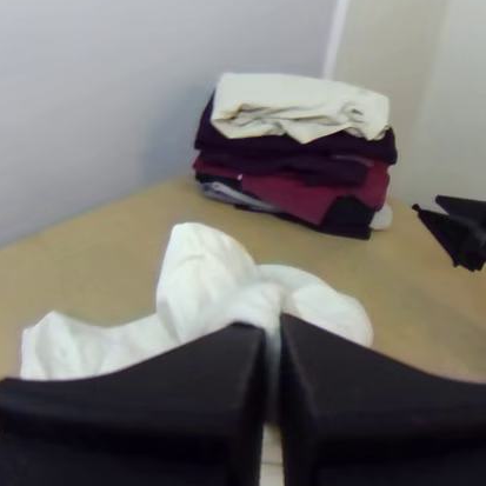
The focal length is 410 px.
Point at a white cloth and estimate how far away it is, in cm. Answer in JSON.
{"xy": [308, 107], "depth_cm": 61.2}
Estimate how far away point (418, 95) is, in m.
1.78
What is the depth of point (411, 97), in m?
1.71
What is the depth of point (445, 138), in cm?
183.8
